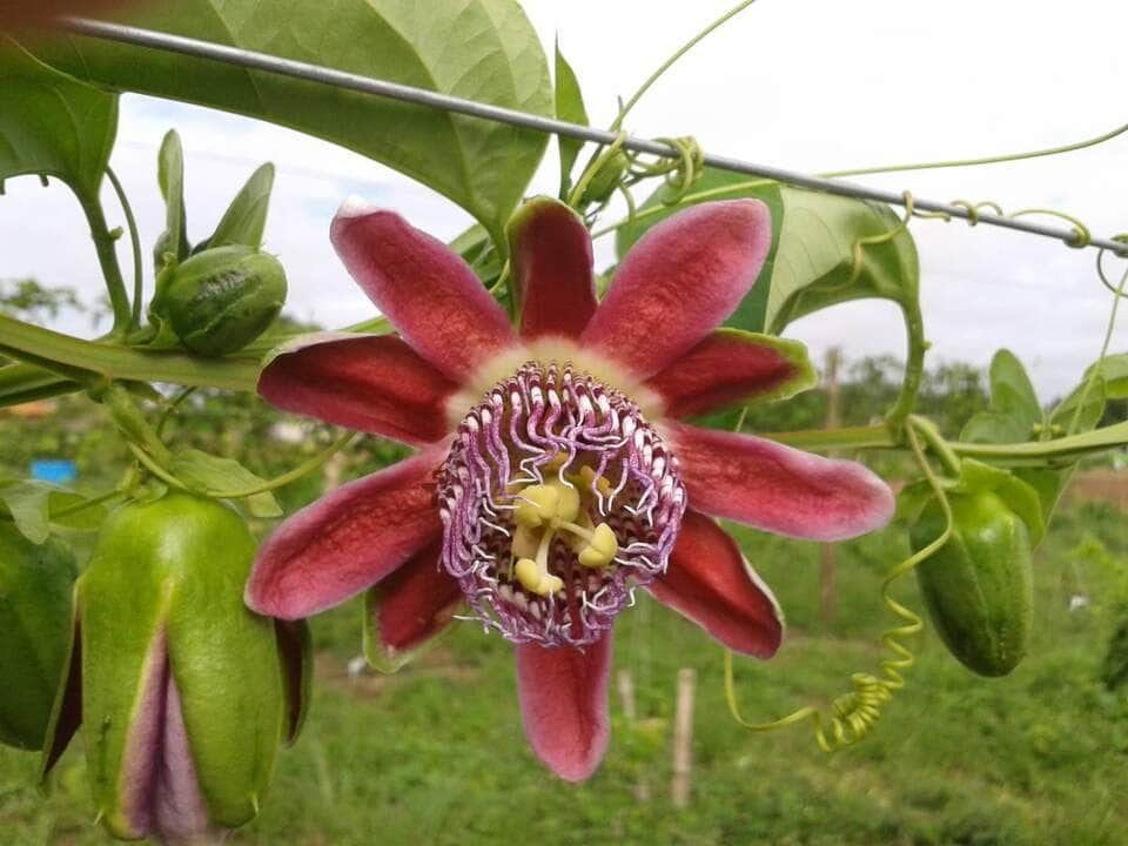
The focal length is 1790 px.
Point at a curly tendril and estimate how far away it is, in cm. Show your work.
Location: (890, 670)
Opposite edges: (817, 743), (927, 432)
Span in the image = sqrt((927 - 817)^2 + (743 - 432)^2) = 330 px
Real span: about 6.7 cm
Distance from the camera = focal length * real span / span in the image = 1790 * 6.7 / 330 = 36.3 cm
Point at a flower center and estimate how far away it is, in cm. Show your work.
Location: (556, 504)
Opposite edges: (544, 643), (568, 363)
Span in the image = sqrt((568 - 544)^2 + (643 - 363)^2) = 281 px
Real span: about 4.6 cm
Distance from the camera = focal length * real span / span in the image = 1790 * 4.6 / 281 = 29.3 cm
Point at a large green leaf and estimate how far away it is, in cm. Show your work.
Location: (808, 253)
Opposite edges: (620, 229), (919, 272)
Span in the image = sqrt((919 - 620)^2 + (272 - 229)^2) = 302 px
Real span: about 5.7 cm
Distance from the camera = focal length * real span / span in the image = 1790 * 5.7 / 302 = 33.8 cm
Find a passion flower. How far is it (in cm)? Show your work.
Location: (552, 452)
Opposite edges: (270, 537), (867, 471)
Span in the image = sqrt((867 - 270)^2 + (537 - 471)^2) = 601 px
Real span: about 9.8 cm
Distance from the camera = focal length * real span / span in the image = 1790 * 9.8 / 601 = 29.2 cm
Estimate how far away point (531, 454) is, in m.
0.295
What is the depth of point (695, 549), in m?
0.302
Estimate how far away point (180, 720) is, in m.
0.280
